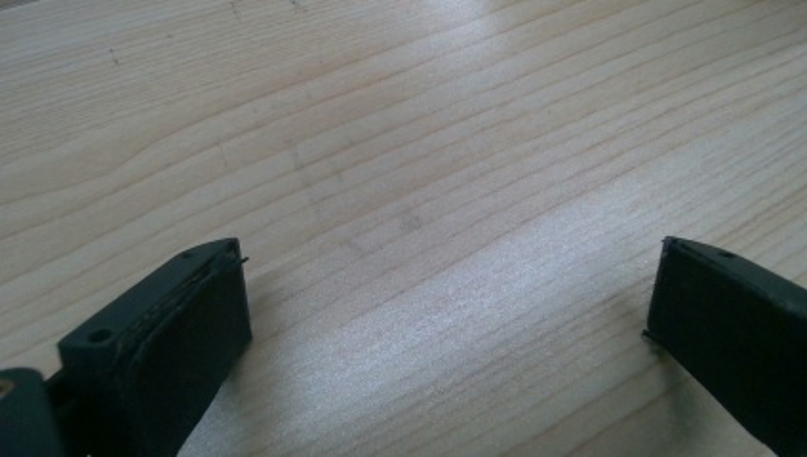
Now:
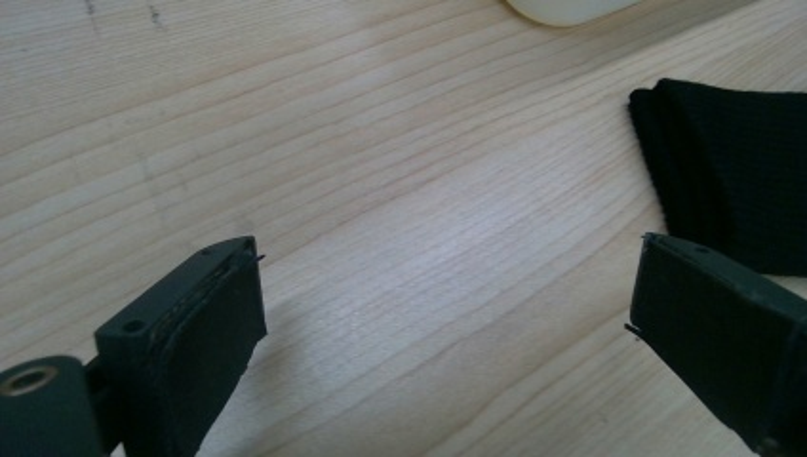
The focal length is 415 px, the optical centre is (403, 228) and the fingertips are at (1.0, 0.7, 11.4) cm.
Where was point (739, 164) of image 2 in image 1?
out of view
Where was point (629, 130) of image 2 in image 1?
out of view
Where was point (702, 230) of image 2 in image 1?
out of view
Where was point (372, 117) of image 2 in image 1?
[542, 99]
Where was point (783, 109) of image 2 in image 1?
out of view
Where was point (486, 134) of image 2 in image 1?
[683, 118]
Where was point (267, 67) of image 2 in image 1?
[416, 46]
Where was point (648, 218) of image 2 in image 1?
out of view
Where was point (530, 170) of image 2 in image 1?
[751, 158]
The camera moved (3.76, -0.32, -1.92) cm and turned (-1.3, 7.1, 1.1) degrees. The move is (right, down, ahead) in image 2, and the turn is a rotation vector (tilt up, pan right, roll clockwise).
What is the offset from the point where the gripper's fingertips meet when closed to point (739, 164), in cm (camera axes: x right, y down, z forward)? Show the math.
Match in image 1: out of view, so can't triangulate
Depth by eye: about 14.7 cm
Right of the camera = (x - centre x) * depth / focal length = (739 - 403) * 14.7 / 415 = 11.9 cm
Down from the camera = (y - centre y) * depth / focal length = (164 - 228) * 14.7 / 415 = -2.3 cm
Offset = (right, down, depth) - fingertips = (11.9, -2.3, 14.7) - (1.0, 0.7, 11.4) = (10.9, -3.0, 3.3) cm
Between the fingers? no
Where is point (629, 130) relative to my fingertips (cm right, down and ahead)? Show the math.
Match in image 1: out of view, so can't triangulate
Depth by eye: about 15.9 cm
Right of the camera = (x - centre x) * depth / focal length = (629 - 403) * 15.9 / 415 = 8.7 cm
Down from the camera = (y - centre y) * depth / focal length = (130 - 228) * 15.9 / 415 = -3.8 cm
Offset = (right, down, depth) - fingertips = (8.7, -3.8, 15.9) - (1.0, 0.7, 11.4) = (7.7, -4.5, 4.5) cm
Between the fingers? no
